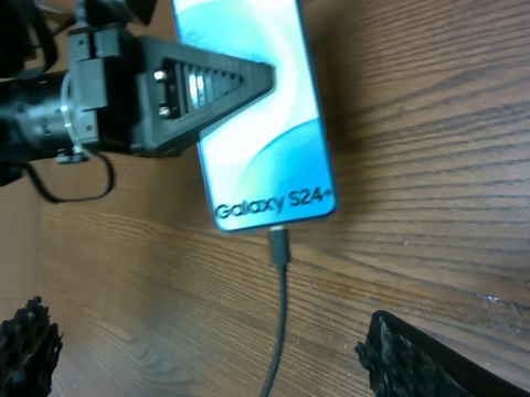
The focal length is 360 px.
Relative move from jaws to the phone at <265, 132>?
[1] right: 27 millimeters / up: 19 millimeters / forward: 131 millimeters
[2] left: 27 millimeters / up: 19 millimeters / forward: 131 millimeters
=> [1]
distance gripper fingertips→the connector at <278, 245>?
[1] 57 millimeters
[2] 126 millimeters
=> [2]
